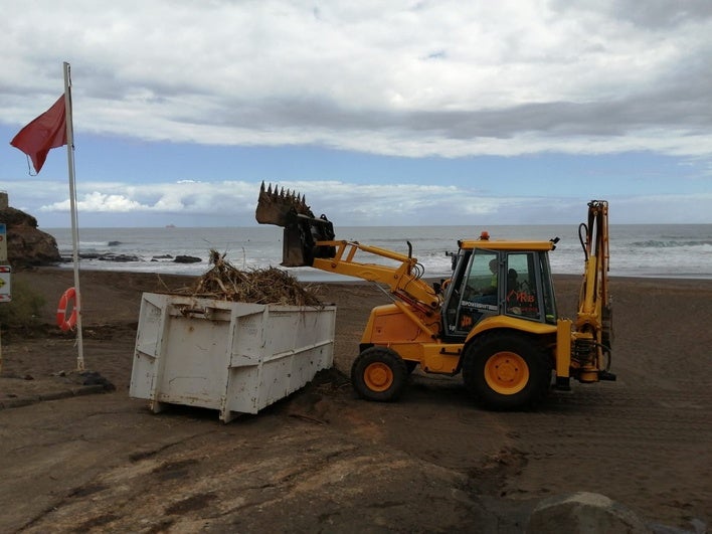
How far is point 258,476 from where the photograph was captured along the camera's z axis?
18.5 feet

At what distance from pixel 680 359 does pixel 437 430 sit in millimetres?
7708

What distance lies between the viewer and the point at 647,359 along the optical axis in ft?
43.3

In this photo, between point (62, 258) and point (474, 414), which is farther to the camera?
point (62, 258)

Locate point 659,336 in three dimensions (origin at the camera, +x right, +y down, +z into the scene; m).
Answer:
(7.29, 1.67, 15.88)

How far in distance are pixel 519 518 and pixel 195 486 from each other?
2603mm

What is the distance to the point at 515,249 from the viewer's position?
28.4 ft

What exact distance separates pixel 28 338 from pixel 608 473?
11227 mm

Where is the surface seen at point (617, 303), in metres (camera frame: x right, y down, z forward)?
(8.44, 1.17, 21.25)

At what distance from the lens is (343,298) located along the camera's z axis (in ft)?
78.8

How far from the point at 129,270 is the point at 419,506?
127 ft

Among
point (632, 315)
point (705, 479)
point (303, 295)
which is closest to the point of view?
point (705, 479)

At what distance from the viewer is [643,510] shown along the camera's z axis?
527cm

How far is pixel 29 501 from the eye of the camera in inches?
199

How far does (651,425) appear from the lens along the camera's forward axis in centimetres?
802

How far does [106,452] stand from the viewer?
6.26 m

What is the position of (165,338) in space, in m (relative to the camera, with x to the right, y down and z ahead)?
(-2.14, 0.80, 7.42)

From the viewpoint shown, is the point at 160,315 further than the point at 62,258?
No

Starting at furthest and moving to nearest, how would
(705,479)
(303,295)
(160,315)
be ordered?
1. (303,295)
2. (160,315)
3. (705,479)

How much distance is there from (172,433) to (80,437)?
89 cm

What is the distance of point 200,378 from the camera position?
24.1 feet

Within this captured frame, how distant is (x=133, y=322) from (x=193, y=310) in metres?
10.0

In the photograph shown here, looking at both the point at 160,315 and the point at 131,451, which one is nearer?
the point at 131,451
